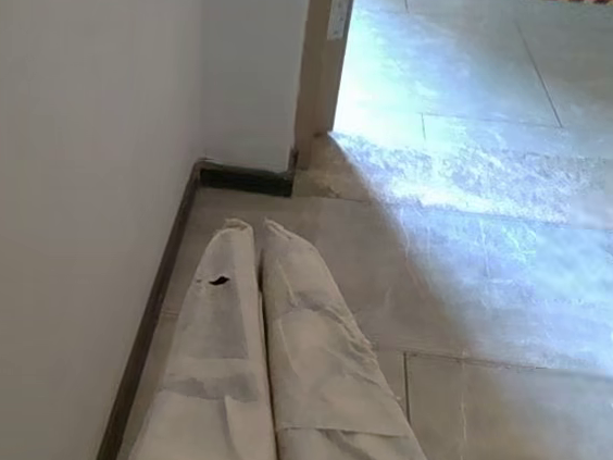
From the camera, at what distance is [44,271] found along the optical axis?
0.528 m

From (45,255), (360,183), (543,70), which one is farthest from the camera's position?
(543,70)

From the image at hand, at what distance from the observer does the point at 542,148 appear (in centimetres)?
157.4

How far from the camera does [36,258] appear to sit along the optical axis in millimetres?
508

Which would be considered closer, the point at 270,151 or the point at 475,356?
the point at 475,356

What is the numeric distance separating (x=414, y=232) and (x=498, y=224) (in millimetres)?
159

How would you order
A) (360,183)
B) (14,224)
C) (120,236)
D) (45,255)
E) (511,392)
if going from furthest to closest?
(360,183)
(511,392)
(120,236)
(45,255)
(14,224)

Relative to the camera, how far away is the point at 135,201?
33.15 inches

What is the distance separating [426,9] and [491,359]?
4.596 ft

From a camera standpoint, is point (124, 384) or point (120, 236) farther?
point (124, 384)

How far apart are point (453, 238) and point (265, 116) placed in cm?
38.9

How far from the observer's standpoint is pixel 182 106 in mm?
1075

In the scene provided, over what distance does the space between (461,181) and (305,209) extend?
0.329 metres

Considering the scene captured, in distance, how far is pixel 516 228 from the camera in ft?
4.363

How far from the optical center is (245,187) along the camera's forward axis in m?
1.324

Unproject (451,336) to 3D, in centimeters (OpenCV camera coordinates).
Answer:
(20.9, 15.9, 108.5)

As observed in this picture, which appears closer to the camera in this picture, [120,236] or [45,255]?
[45,255]

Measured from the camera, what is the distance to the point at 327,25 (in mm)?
1289

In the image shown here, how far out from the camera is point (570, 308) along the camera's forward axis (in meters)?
1.171

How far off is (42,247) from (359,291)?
688 mm

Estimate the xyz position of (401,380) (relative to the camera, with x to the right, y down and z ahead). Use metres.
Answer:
(0.129, 0.211, 1.009)

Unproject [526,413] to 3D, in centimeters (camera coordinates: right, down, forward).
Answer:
(28.8, 24.7, 98.5)

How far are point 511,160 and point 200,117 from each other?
65.7cm
